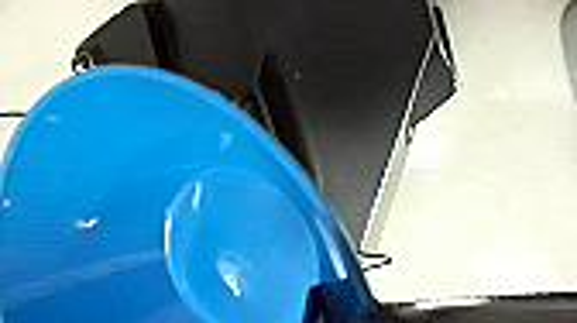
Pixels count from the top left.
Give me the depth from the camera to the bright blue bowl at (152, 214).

About 19.2 cm.

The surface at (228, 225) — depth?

About 18.3 cm.

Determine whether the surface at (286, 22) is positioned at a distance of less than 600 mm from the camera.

Yes.

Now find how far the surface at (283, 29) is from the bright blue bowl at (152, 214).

About 32.9 cm.

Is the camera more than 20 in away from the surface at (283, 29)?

No.

